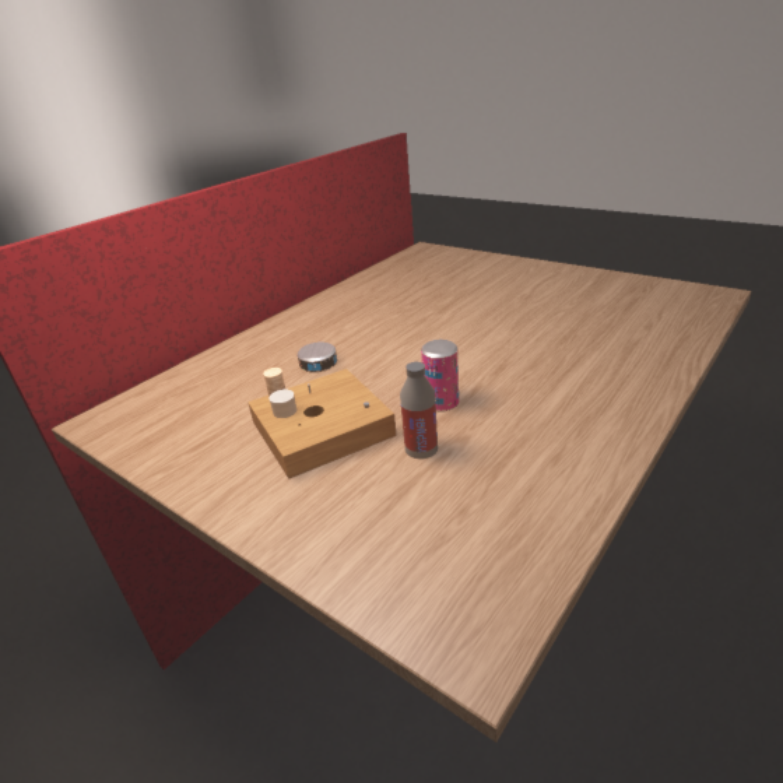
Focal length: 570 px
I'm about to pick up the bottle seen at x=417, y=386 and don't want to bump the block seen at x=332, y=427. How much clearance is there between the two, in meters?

0.031

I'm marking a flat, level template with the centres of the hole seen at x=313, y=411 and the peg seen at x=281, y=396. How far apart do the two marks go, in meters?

0.053

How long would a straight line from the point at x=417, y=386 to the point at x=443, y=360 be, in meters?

0.134

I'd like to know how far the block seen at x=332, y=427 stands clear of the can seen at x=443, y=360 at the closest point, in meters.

0.089

